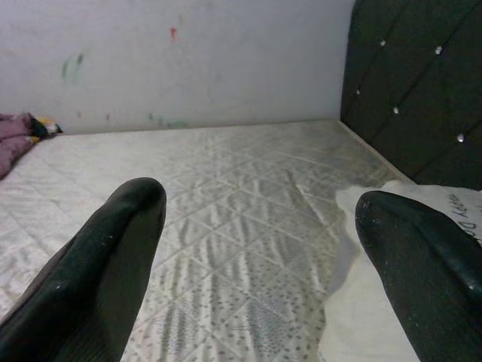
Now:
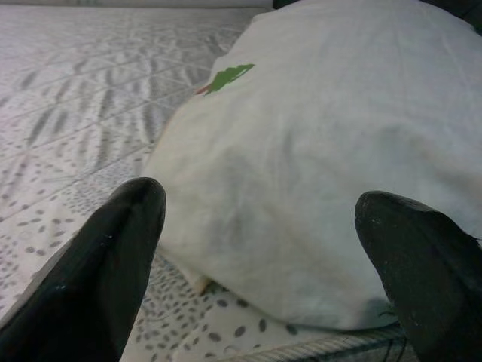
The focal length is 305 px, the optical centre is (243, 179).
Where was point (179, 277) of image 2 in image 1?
out of view
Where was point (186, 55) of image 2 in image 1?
[271, 211]
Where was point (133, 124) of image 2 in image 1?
[242, 335]
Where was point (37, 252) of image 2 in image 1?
out of view
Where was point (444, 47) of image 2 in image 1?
out of view
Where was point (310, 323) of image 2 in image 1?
out of view
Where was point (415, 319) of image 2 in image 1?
on the gripper
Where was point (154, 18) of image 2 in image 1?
[234, 143]
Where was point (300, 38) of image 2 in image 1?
out of view
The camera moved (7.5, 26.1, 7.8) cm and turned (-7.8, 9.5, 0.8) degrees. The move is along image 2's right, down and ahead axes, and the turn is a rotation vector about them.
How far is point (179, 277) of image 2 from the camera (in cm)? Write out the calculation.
Match in image 1: out of view, so can't triangulate
Depth ≈ 23.6 cm
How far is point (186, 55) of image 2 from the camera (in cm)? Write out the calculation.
Match in image 1: (271, 211)
Lens distortion: small
Corrected for the turn = (271, 211) rotated by (7.8, -9.5, -0.8) degrees = (220, 169)
Shift in y = 169 − 55 = 114 px
Pixels from centre = 169 − 179 = -10 px
Depth = (focal length × move down − pixels from centre × move ahead) ÷ shift = (305 × 26.1 − (-10) × 7.8) ÷ 114 = (7960.5 − (-78)) ÷ 114 = 8038.5 ÷ 114 = 70.5 cm
